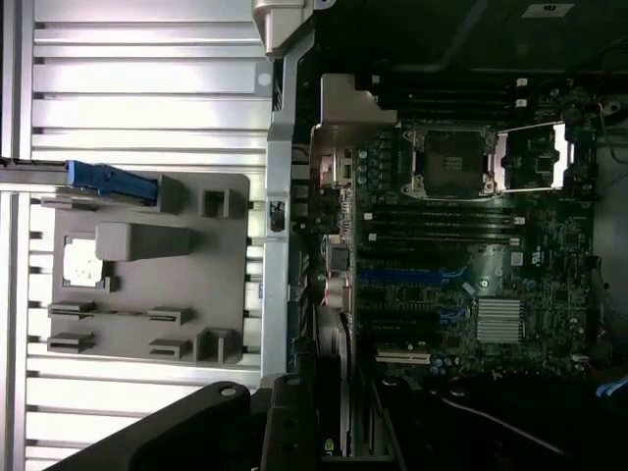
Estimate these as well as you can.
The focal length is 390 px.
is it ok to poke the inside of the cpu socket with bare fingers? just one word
no
What is the true 3D distance from the spot seen at x=336, y=392 to the open CPU socket seen at x=451, y=157? Use a full sentence.
The real-world distance between the spot seen at x=336, y=392 and the open CPU socket seen at x=451, y=157 is approximately 32.2 cm.
How far from the camera would you say the spot at pixel x=136, y=451 is? Use a full sentence.
Looking through the camera, the spot at pixel x=136, y=451 is about 7.4 cm away.
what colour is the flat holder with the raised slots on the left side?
dark grey
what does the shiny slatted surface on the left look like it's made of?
it looks like it's made of metal.
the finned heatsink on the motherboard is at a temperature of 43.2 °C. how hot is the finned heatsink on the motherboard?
it's at 43.2 °C.
